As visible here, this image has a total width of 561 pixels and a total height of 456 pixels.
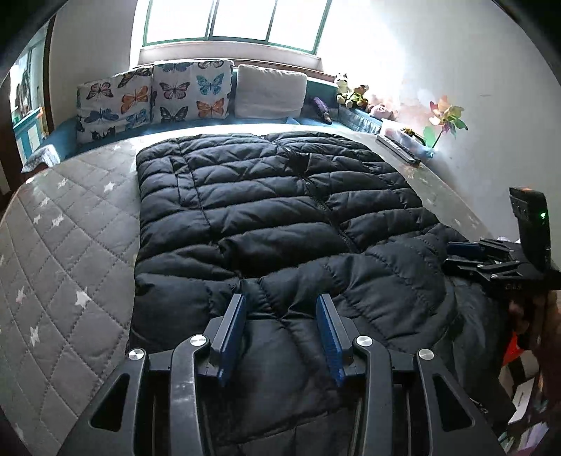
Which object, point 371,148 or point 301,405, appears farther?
point 371,148

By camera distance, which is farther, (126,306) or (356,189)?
(356,189)

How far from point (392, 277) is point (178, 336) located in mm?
178

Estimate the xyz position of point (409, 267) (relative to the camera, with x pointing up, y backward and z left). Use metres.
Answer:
(-0.025, -0.189, -0.129)

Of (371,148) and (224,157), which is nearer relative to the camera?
(224,157)

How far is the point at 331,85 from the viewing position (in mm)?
1720

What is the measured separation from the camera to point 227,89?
49.95 inches

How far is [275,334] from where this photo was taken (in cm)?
13.4

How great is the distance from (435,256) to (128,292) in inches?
13.04

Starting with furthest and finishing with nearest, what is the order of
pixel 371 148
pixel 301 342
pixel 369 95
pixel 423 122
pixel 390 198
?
pixel 369 95, pixel 423 122, pixel 371 148, pixel 390 198, pixel 301 342

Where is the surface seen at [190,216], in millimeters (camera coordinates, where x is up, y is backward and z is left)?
(23, -182, 82)

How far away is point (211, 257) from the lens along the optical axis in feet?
0.519

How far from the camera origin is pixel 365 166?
0.348m

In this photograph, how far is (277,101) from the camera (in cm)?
147.0

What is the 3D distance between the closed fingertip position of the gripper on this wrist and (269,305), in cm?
1.9

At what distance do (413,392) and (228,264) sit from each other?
146 mm

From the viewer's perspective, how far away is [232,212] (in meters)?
0.197

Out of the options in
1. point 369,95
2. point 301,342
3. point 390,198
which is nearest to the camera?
point 301,342

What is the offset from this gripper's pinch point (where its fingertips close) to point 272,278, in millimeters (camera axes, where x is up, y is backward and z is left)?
(8, -29, 6)

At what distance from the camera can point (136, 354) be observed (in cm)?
6.2

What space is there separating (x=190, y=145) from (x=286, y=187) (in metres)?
0.168

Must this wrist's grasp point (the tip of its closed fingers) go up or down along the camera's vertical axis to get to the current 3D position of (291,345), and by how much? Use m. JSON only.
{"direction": "down", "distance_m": 0.032}

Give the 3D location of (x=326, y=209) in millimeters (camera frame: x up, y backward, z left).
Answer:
(38, -243, -52)

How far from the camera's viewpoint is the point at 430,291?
0.567 feet

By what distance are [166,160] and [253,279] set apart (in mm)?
210

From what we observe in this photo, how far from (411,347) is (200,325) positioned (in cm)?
15.5

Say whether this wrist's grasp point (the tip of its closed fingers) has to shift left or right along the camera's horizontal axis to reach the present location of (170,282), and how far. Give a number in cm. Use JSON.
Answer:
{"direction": "left", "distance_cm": 7.8}
